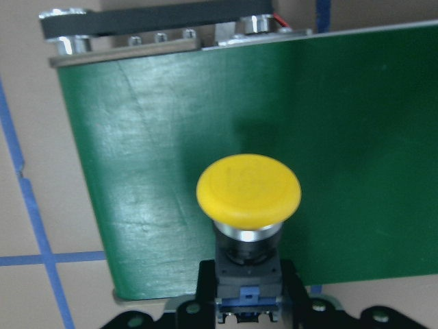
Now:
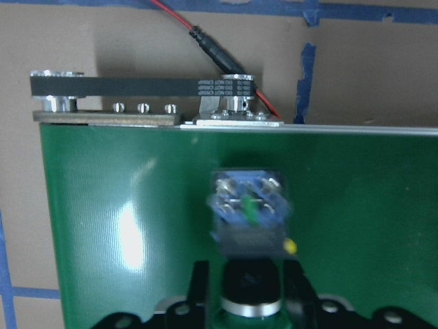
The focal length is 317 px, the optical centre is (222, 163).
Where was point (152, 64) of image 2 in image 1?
[159, 1]
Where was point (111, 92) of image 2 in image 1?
[125, 27]
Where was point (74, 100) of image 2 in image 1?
[89, 40]
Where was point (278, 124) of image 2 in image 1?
[305, 33]
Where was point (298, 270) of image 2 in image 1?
on the gripper
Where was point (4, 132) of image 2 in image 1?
[19, 99]
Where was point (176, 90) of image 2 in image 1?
[192, 14]
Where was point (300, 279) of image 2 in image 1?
on the gripper
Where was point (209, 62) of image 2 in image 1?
out of view
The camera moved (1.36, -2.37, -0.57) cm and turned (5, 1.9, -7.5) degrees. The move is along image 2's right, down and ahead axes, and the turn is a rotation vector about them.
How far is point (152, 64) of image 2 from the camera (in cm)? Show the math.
Match in image 1: (159, 1)
Lens distortion: small
With the camera's turn undone = (159, 1) rotated by (-5, -1.9, 7.5) degrees = (170, 26)
Parallax in y = 26 - 64 = -38 px
Pixels from centre = 26 - 163 = -137 px
Depth = (focal length * move down - pixels from centre * move ahead) / parallax = (317 * (-2.37) - (-137) * (-0.57)) / (-38) = (-751.29 - 78.09) / (-38) = -829.38 / (-38) = 21.8 cm
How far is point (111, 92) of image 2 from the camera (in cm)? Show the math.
Match in image 1: (125, 27)
Lens distortion: small
With the camera's turn undone = (125, 27) rotated by (-5, -1.9, 7.5) degrees = (133, 46)
Parallax in y = 46 - 92 = -46 px
Pixels from centre = 46 - 163 = -117 px
Depth = (focal length * move down - pixels from centre * move ahead) / parallax = (317 * (-2.37) - (-117) * (-0.57)) / (-46) = (-751.29 - 66.69) / (-46) = -817.98 / (-46) = 17.8 cm
